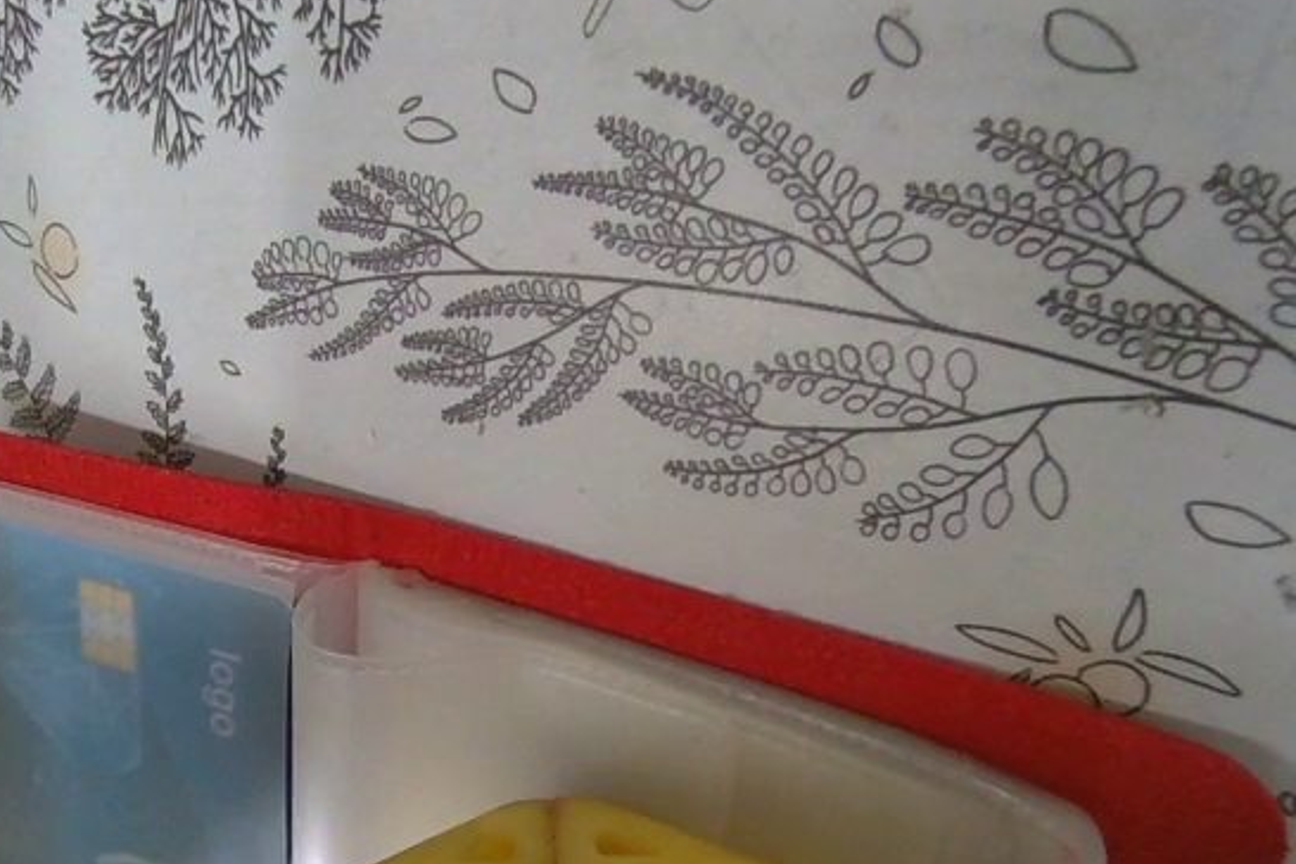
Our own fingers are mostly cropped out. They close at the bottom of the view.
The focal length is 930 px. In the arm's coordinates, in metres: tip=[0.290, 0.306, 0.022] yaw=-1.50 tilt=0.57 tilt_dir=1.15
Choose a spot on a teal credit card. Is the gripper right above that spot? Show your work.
Teal credit card: at (117, 672)
Going straight down, the gripper lands at: (594, 806)
Gap right in the picture ≈ -0.059 m
Gap up in the picture ≈ 0.009 m
Picture right, in the arm's axes = (cos(yaw), sin(yaw)) = (cos(-1.50), sin(-1.50)) = (0.071, -0.997)
Picture up, in the arm's axes = (-sin(yaw), cos(yaw)) = (0.997, 0.071)
Move = gap right * picture right + gap up * picture up = -0.059 * (0.071, -0.997) + 0.009 * (0.997, 0.071) = (0.005, 0.059) m
Goal = tip + move = (0.290, 0.306) + (0.005, 0.059) = (0.295, 0.365) m
Length of the move = sqrt(0.005^2 + 0.059^2) = 0.059 m
Lined up (within 0.02 m)? 0.059 >= 0.02, so no
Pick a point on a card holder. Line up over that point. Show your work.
Card holder: at (449, 706)
Going straight down, the gripper lands at: (594, 806)
Gap right in the picture ≈ -0.013 m
Gap up in the picture ≈ 0.012 m
Picture right, in the arm's axes = (cos(yaw), sin(yaw)) = (cos(-1.50), sin(-1.50)) = (0.071, -0.997)
Picture up, in the arm's axes = (-sin(yaw), cos(yaw)) = (0.997, 0.071)
Move = gap right * picture right + gap up * picture up = -0.013 * (0.071, -0.997) + 0.012 * (0.997, 0.071) = (0.011, 0.014) m
Goal = tip + move = (0.290, 0.306) + (0.011, 0.014) = (0.301, 0.320) m
Length of the move = sqrt(0.011^2 + 0.014^2) = 0.018 m
Lined up already (within 0.02 m)? 0.018 < 0.02, so yes
